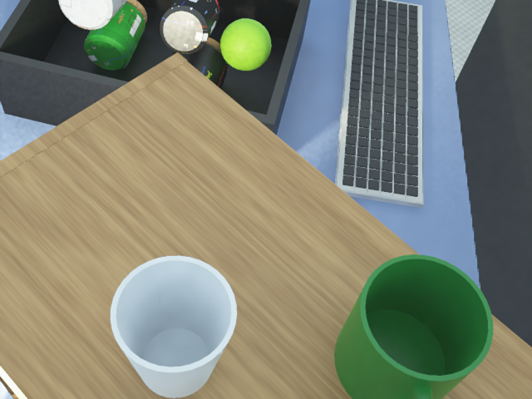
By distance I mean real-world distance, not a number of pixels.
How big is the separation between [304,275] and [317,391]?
0.084 m

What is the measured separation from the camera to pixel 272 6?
3.546 feet

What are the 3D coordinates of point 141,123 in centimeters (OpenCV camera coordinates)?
(-10.0, -6.1, 53.6)

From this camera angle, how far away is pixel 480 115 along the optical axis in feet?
4.507

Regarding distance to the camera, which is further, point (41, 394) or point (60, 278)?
point (60, 278)

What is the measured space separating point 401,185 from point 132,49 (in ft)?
1.513

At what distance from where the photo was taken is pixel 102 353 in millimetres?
430

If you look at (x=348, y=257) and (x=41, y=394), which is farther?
(x=348, y=257)

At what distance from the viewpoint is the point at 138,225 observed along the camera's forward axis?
48.4cm

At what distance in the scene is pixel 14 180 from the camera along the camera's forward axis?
1.622ft

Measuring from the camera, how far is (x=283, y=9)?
1.081 meters

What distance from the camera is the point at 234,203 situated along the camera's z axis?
0.503 m

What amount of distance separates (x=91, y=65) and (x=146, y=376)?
77.8 centimetres

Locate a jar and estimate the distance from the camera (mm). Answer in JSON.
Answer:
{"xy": [189, 24], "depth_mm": 889}

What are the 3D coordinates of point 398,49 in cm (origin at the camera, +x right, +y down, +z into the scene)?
(22.5, -25.4, 112.6)

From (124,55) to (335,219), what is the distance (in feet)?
2.043

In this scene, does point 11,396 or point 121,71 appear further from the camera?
point 121,71

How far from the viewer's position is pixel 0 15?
109.9 cm
